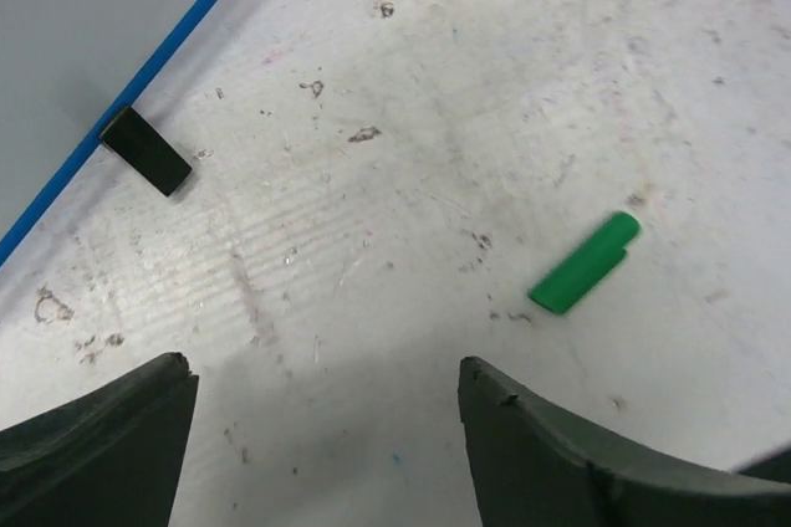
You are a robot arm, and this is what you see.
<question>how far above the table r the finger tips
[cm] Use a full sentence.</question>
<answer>The fingertips are 3.3 cm off the table.</answer>
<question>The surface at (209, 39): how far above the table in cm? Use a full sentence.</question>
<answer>Measured up from the table, the surface at (209, 39) is at 0.0 cm.</answer>
